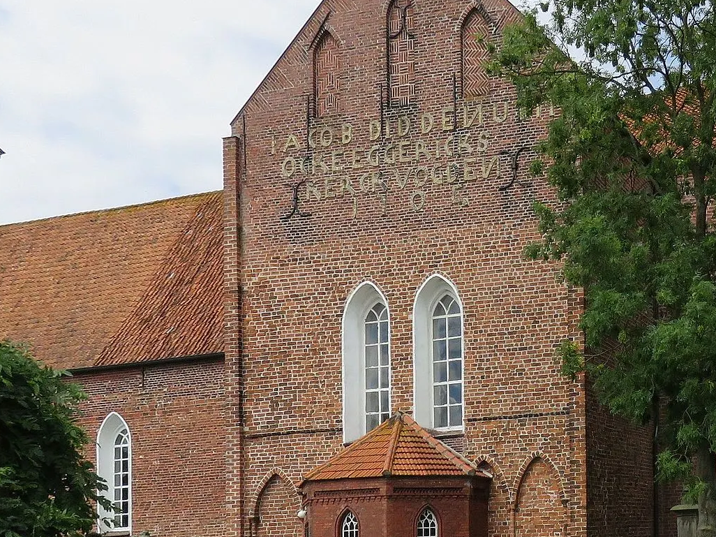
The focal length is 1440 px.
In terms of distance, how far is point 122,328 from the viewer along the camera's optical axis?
118 feet

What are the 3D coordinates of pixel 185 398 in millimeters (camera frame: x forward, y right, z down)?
(33661, -4024, 3022)

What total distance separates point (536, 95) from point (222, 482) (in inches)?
483

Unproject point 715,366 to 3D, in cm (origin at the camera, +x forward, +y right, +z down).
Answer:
(2332, 578, 158)

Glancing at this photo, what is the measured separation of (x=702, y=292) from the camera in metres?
22.4

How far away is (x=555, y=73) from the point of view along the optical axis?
25.4m

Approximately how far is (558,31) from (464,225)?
5.32 meters

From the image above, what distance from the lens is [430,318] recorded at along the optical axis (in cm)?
3000

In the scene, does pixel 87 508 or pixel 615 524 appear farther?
pixel 615 524

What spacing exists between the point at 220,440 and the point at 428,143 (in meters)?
8.49

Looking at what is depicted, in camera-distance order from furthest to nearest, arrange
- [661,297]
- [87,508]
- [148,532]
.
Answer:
[148,532] → [661,297] → [87,508]

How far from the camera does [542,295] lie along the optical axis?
2837 cm

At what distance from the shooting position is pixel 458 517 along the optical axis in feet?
91.8

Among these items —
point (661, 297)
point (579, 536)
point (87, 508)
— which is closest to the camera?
point (87, 508)

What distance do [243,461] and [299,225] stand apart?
5.25 m

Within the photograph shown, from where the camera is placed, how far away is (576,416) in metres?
27.8

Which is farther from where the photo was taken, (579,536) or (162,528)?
(162,528)

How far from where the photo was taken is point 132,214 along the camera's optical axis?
40617mm

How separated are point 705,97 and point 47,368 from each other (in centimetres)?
1325

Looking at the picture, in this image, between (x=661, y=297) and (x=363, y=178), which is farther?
(x=363, y=178)

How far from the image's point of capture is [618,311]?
76.8 ft

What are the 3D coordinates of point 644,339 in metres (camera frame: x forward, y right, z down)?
(23.75, 4.72, 1.17)

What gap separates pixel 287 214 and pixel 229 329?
285 cm
